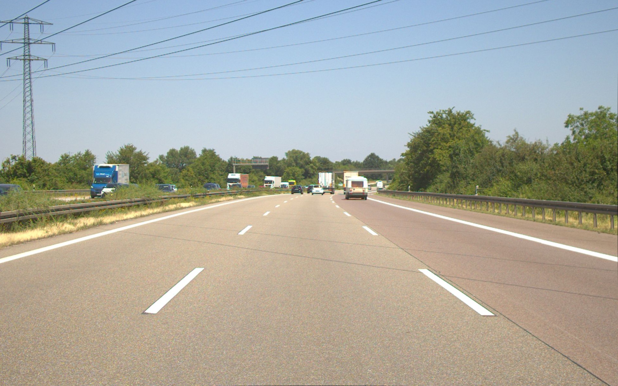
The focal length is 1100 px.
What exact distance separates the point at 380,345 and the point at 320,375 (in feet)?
5.32

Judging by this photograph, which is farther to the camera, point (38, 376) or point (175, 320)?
point (175, 320)

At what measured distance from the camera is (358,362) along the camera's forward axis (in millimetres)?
9254

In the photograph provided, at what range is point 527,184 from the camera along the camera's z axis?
68171mm

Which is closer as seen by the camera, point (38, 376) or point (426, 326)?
point (38, 376)

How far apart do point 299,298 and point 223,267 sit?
492 centimetres

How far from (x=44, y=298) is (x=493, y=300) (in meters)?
5.74

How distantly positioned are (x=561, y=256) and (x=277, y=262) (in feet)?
19.7

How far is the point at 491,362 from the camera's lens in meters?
9.22

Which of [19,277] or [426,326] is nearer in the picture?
[426,326]

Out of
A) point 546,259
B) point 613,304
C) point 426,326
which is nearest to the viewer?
point 426,326

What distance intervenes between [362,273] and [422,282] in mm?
1914

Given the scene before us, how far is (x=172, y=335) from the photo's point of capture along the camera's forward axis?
35.4ft

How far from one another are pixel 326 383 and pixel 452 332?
2996 millimetres

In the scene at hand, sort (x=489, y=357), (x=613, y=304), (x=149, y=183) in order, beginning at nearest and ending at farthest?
(x=489, y=357)
(x=613, y=304)
(x=149, y=183)

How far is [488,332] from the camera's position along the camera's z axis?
1109cm

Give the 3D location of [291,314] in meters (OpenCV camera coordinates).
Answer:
(-0.18, 1.42, 12.61)

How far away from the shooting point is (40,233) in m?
29.4

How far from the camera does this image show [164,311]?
12767mm

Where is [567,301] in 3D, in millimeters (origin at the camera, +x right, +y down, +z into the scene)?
(3285, 1413, 13891)

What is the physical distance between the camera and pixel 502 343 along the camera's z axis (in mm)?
10333

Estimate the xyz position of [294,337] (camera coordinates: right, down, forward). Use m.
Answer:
(-0.13, 1.43, 10.73)

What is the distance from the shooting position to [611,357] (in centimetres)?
954
